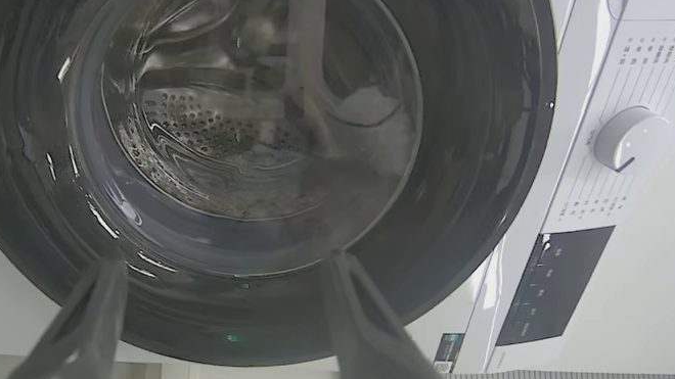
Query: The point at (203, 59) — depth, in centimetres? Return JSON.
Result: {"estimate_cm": 45.5}
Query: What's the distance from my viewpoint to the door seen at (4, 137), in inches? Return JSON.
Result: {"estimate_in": 15.3}
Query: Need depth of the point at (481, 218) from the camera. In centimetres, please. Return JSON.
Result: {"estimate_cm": 46.3}
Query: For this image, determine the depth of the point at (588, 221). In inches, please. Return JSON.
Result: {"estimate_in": 21.4}
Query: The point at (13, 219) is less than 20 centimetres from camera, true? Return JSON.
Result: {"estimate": false}
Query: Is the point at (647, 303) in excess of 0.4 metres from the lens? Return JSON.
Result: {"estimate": true}
